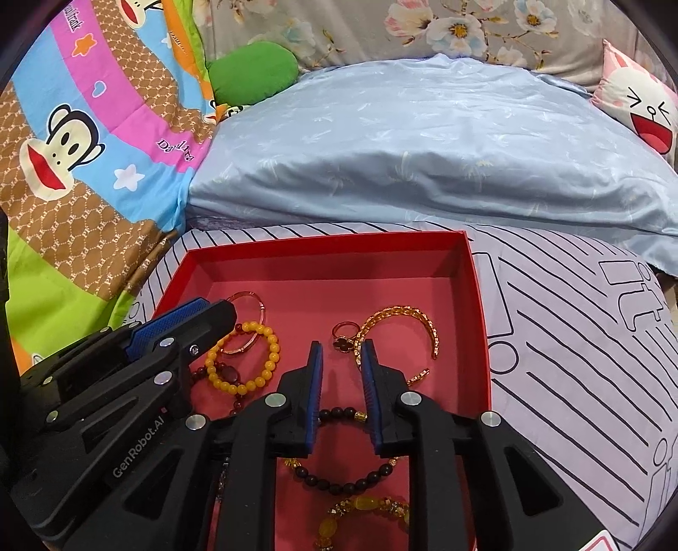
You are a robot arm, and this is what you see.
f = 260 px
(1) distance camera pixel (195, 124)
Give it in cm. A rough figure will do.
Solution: About 46 centimetres.
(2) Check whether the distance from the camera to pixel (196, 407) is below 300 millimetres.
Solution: Yes.
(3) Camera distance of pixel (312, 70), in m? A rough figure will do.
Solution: About 0.77 metres.
